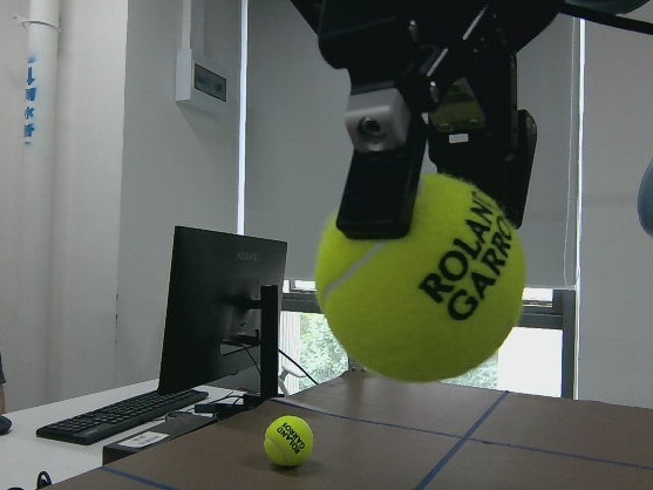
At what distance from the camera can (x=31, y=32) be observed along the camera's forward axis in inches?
95.21

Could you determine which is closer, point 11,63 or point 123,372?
point 123,372

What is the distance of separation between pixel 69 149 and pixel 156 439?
6.234ft

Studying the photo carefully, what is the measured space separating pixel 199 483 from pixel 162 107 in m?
2.202

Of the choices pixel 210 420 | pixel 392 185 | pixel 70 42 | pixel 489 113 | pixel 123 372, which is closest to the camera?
pixel 392 185

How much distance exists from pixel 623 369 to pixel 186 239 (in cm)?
200.3

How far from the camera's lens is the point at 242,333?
1264 millimetres

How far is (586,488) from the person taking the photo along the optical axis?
693 mm

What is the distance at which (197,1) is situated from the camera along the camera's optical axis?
2.775m

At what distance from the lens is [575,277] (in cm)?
236.9

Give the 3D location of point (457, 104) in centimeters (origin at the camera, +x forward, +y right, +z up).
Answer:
(21.2, 5.1, 5.5)

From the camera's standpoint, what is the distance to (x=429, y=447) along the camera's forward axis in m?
0.842

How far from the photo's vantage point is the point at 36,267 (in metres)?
2.413

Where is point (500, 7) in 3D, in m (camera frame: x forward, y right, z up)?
(0.220, 0.070, 0.096)

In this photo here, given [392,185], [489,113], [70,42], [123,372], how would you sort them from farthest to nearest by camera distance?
[70,42]
[123,372]
[489,113]
[392,185]

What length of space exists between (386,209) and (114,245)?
93.56 inches

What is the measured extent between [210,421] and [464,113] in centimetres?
99.8

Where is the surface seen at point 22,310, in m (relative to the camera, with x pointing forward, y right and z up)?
(2.411, -1.326, -0.285)

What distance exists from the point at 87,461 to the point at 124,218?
4.916ft

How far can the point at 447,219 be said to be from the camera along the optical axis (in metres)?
0.158

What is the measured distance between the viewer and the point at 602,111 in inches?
91.71

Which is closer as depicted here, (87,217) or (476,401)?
(476,401)
